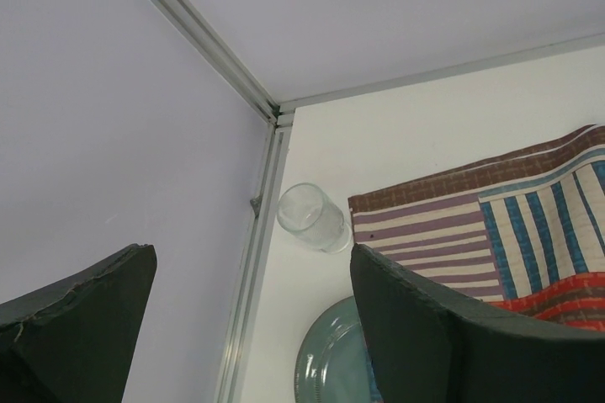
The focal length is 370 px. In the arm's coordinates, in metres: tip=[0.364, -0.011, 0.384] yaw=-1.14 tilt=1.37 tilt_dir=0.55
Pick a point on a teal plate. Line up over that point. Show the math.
Teal plate: pixel (333, 378)
Where the gripper would land: (409, 338)
Gap right in the picture ≈ -0.098 m
Gap up in the picture ≈ -0.043 m
Picture right, in the arm's axes = (cos(yaw), sin(yaw)) = (cos(-1.14), sin(-1.14)) = (0.418, -0.909)
Picture up, in the arm's axes = (-sin(yaw), cos(yaw)) = (0.909, 0.418)
Move = gap right × picture right + gap up × picture up = -0.098 × (0.418, -0.909) + (-0.043) × (0.909, 0.418) = (-0.080, 0.071) m
Target = tip + move = (0.364, -0.011) + (-0.080, 0.071) = (0.284, 0.060) m
Length of the move = √((-0.080)² + 0.071²) = 0.107 m
Already lined up (within 0.02 m)? 0.107 ≥ 0.02, so no
